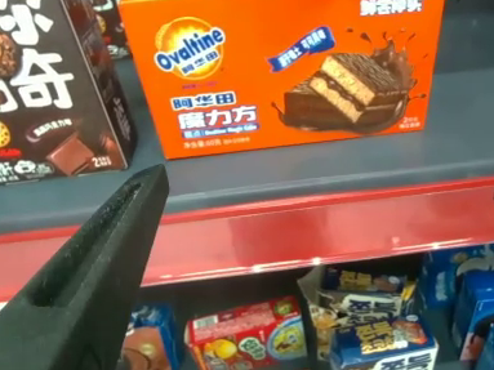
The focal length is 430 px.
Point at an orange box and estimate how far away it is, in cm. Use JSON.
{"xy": [285, 54], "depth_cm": 24.4}
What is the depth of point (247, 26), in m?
0.23
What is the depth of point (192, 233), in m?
0.24
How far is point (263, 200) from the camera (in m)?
0.26
